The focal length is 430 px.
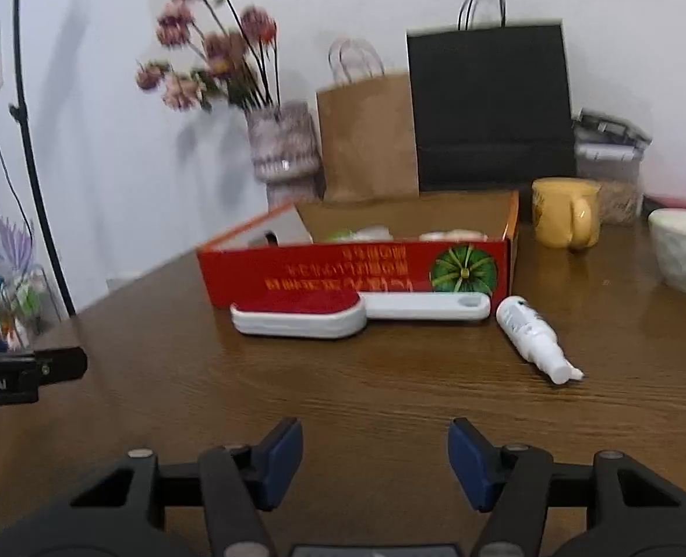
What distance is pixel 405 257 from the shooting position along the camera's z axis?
366 mm

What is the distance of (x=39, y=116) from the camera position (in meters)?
1.29

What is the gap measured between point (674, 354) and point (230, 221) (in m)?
0.97

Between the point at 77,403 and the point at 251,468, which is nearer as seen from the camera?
the point at 251,468

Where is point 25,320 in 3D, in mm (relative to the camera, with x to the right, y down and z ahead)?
(-1386, 136, 1506)

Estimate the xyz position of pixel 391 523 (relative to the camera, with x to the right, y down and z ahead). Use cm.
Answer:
(2.1, 11.4, 17.9)

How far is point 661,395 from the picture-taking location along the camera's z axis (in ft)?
0.71

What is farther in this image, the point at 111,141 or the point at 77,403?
the point at 111,141

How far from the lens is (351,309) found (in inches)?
14.01

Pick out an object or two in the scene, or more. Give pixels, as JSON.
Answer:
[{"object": "flowers", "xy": [207, 62]}]

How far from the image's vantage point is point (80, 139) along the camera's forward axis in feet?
3.98

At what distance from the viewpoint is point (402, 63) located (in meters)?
0.73

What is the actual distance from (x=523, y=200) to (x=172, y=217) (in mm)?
910

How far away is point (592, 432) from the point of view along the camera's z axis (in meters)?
0.20

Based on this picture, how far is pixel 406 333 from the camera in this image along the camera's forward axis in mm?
353

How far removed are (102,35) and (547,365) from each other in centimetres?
141.1

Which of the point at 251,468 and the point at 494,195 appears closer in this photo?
the point at 251,468

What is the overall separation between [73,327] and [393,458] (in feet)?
1.68
